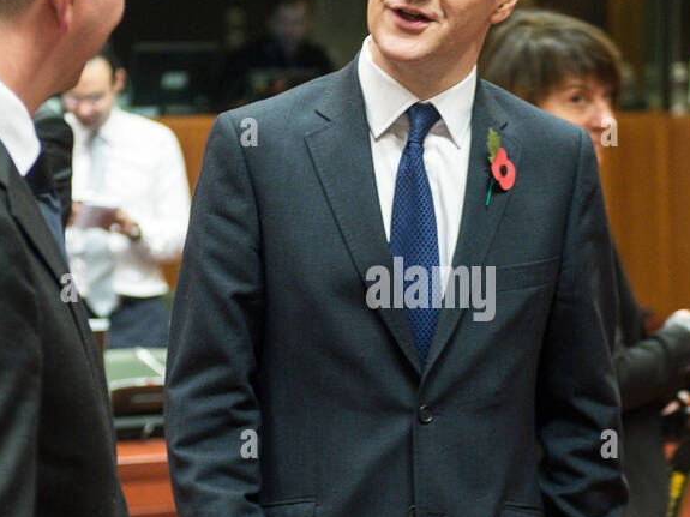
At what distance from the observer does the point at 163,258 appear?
4.70 m

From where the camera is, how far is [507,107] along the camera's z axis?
1.95m

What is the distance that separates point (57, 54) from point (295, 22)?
15.7 feet

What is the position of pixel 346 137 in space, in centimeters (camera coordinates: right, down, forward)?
(0, -15, 184)

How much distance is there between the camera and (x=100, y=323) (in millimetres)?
3829

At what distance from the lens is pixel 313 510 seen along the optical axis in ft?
5.76

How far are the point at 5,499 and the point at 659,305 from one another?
5.33 m

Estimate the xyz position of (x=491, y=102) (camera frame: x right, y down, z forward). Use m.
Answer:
(0.19, -0.20, 1.94)

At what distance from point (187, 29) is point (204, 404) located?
4508 mm

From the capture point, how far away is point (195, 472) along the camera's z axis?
1716 millimetres

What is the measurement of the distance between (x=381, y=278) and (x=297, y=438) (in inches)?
8.3

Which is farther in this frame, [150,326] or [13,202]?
[150,326]

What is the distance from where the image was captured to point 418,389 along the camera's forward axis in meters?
1.76

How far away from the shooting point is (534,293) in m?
1.83

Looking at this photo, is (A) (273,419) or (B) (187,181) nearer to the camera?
(A) (273,419)

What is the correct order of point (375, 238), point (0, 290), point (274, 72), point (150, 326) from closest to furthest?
point (0, 290)
point (375, 238)
point (150, 326)
point (274, 72)

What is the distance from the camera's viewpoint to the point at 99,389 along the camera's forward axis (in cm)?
135

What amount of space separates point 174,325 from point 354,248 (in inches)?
9.3

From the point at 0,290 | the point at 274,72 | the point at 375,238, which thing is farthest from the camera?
the point at 274,72

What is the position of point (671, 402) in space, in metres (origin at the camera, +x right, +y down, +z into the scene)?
(0.61, 0.27, 2.79)

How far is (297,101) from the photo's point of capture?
1879 mm

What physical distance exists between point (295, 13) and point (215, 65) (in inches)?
17.1

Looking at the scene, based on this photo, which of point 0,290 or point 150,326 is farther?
point 150,326
